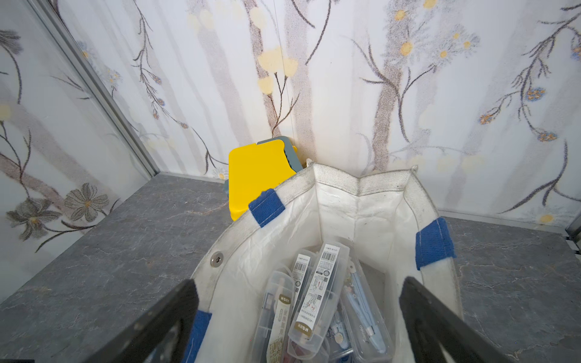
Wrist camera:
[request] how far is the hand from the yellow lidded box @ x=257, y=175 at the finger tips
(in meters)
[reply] 0.347
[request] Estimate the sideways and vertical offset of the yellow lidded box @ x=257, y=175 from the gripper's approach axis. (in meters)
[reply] 0.080 to the left, 0.103 down
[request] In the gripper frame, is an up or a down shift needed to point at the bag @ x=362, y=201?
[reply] down
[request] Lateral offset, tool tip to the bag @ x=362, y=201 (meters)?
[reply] 0.086 to the right
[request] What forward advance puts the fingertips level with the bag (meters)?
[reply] 0.162
